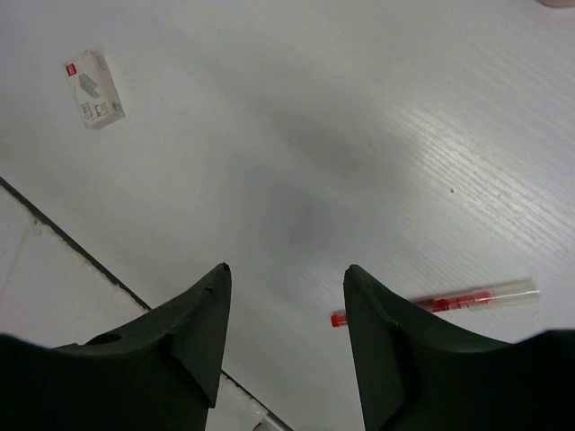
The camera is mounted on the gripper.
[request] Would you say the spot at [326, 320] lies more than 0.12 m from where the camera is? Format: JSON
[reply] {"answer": true}
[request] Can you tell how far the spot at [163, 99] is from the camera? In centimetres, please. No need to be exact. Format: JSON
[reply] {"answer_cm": 28}
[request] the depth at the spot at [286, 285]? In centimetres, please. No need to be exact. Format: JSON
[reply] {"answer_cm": 28}
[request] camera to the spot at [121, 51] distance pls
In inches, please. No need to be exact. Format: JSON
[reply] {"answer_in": 11}
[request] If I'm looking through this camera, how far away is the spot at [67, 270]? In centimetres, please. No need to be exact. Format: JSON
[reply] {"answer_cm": 34}
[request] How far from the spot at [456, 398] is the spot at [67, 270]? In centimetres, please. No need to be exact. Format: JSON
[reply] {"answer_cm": 37}
